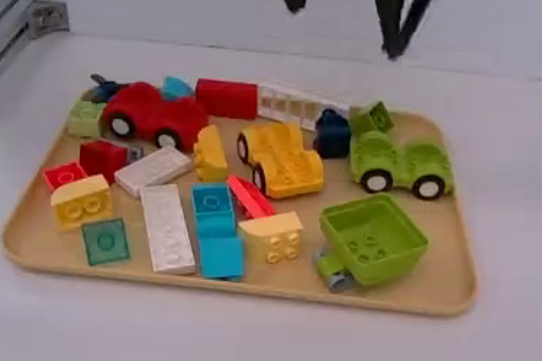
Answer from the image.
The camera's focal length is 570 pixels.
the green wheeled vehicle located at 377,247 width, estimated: 8.1 cm
